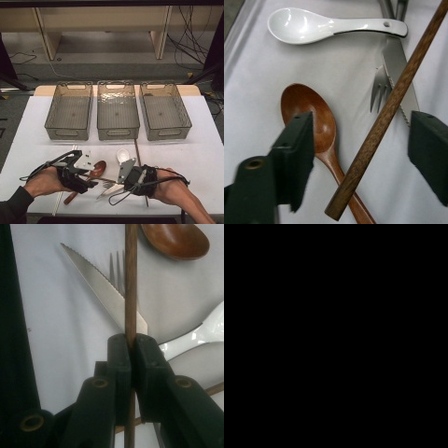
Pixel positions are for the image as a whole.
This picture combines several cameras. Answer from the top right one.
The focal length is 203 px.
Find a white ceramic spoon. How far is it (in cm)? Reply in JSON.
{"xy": [306, 25], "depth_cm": 20.1}
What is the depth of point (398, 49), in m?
0.18
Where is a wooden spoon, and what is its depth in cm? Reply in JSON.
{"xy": [303, 98], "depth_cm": 17.7}
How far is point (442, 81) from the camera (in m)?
0.18
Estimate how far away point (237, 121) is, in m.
0.19
